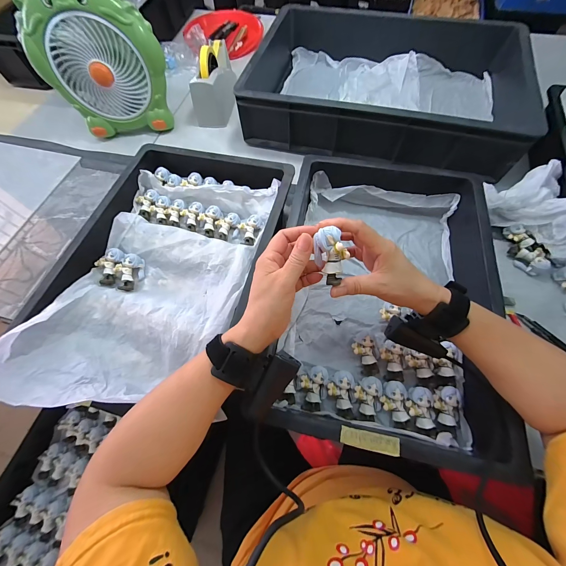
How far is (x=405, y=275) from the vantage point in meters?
0.285

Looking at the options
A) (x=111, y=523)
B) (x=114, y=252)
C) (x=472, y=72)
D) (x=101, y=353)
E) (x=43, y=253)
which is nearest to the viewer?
(x=111, y=523)

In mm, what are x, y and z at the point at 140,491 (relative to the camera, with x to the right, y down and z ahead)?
(-130, 189, 231)

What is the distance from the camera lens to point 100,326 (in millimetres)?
397

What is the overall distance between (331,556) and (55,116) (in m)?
1.202

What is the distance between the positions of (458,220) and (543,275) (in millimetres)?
165

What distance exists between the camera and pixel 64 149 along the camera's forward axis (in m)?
0.695

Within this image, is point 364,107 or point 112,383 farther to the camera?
point 364,107

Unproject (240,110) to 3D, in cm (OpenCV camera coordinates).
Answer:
(-9.5, -38.9, 57.2)

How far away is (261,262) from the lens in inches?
10.75

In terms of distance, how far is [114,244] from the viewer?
461mm

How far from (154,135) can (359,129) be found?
54.4 centimetres

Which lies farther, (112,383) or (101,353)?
(101,353)

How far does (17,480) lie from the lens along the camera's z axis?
58.0 cm

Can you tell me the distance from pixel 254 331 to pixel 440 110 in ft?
2.540

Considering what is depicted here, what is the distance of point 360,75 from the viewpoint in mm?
729

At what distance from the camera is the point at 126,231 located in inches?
18.29

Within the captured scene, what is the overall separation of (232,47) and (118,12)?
444 mm

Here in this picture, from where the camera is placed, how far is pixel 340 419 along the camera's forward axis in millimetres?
343

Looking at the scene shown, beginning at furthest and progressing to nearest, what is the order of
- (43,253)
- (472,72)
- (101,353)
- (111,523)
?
(472,72), (43,253), (101,353), (111,523)

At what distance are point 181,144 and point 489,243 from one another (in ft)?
2.302

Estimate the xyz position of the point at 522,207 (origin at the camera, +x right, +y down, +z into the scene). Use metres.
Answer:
(0.437, -0.138, 0.464)
